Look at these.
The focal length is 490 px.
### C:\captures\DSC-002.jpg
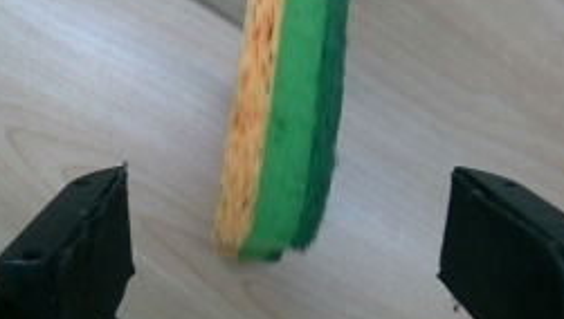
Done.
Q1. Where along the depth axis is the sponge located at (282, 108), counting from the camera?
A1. 5.5 inches

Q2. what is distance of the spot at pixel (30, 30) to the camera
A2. 8.2 inches

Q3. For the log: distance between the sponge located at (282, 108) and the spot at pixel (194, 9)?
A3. 4.1 inches

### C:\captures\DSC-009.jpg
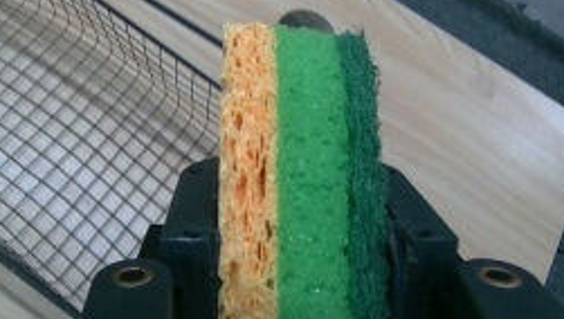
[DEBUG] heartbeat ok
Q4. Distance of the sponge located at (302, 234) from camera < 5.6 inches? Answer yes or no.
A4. Yes

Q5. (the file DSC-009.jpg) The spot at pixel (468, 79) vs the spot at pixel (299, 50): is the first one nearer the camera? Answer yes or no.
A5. No

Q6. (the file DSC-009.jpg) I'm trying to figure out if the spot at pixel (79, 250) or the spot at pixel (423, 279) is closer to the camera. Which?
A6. The spot at pixel (423, 279)

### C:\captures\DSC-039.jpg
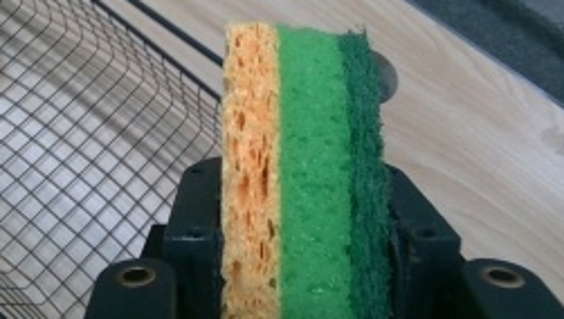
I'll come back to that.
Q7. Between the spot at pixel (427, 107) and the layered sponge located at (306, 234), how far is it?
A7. 12.6 inches

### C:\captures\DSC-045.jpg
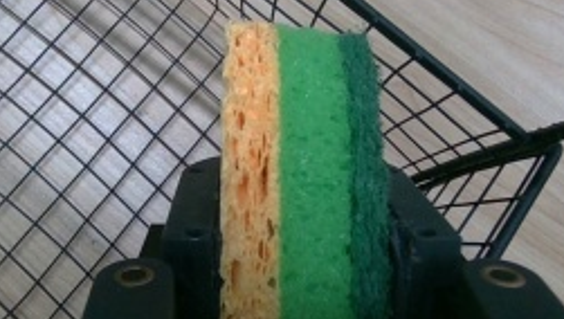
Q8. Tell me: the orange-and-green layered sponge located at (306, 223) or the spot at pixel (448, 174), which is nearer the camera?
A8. The orange-and-green layered sponge located at (306, 223)

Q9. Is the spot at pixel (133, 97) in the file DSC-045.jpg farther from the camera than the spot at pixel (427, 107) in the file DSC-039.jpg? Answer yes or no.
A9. No

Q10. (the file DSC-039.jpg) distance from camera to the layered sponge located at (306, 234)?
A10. 2.9 inches

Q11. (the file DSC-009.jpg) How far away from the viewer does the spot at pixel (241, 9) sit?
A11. 15.6 inches

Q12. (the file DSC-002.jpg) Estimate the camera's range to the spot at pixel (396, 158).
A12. 8.8 inches

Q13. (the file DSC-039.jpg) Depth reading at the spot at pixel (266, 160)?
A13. 3.0 inches

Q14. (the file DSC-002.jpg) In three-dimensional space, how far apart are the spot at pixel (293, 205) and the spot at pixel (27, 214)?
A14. 4.8 inches

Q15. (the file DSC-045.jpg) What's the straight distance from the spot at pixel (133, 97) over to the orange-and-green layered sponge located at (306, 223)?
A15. 4.8 inches

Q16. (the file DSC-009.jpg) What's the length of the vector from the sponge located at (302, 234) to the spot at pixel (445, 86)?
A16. 14.6 inches

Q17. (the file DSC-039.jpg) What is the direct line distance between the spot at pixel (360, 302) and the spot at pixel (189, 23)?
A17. 12.6 inches

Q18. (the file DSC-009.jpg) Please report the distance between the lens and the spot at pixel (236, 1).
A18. 15.7 inches

